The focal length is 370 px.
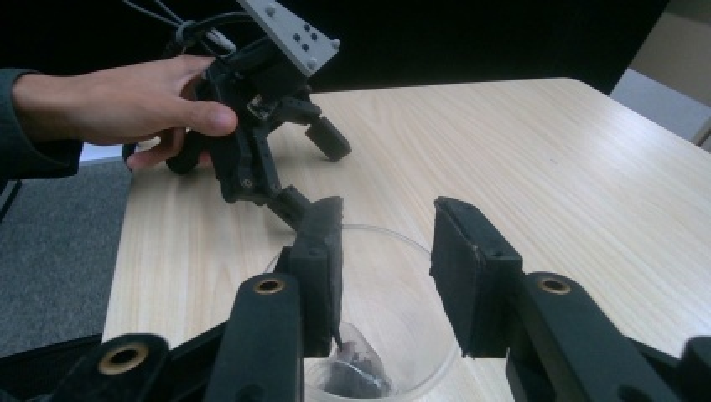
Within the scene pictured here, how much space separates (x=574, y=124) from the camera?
1.403 ft

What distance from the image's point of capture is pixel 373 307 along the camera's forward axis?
0.229 metres

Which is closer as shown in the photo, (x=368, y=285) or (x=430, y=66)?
(x=368, y=285)

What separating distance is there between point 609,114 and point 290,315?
53.4 cm

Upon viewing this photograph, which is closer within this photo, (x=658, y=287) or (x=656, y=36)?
(x=658, y=287)

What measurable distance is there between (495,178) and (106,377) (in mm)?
335

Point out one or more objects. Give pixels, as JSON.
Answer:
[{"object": "clear cup", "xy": [389, 309]}]

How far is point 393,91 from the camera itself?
1.498 feet

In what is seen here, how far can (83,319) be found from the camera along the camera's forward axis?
88.5 centimetres

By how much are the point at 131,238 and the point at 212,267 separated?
6.7 centimetres

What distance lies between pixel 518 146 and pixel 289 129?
9.46 inches

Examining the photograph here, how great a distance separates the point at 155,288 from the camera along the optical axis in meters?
0.229

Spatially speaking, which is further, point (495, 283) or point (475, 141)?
point (475, 141)

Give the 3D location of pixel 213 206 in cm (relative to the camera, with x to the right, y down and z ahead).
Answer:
(-11.1, 0.5, 28.6)

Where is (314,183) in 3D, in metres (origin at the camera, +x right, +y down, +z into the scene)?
(-0.035, -0.015, 0.314)

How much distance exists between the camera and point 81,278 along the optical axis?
96.3 cm

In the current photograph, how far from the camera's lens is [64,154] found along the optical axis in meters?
0.268

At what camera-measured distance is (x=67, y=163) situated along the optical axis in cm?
27.0
